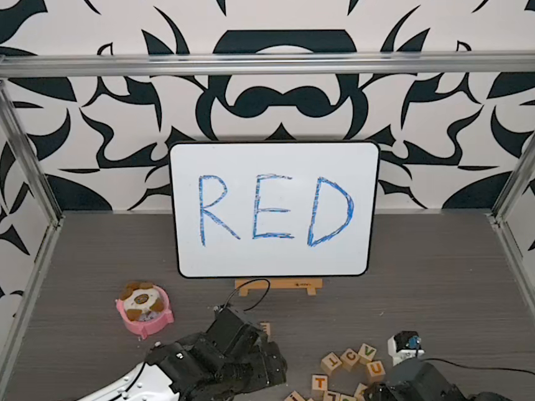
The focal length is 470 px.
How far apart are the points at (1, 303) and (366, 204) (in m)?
0.816
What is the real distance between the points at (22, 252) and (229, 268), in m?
0.517
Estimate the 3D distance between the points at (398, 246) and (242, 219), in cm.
45.8
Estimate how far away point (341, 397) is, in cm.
88.7
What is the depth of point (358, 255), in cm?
102.0
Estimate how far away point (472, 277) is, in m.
1.114
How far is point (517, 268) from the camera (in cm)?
118.3
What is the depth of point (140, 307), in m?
0.964
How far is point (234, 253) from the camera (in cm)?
100.5
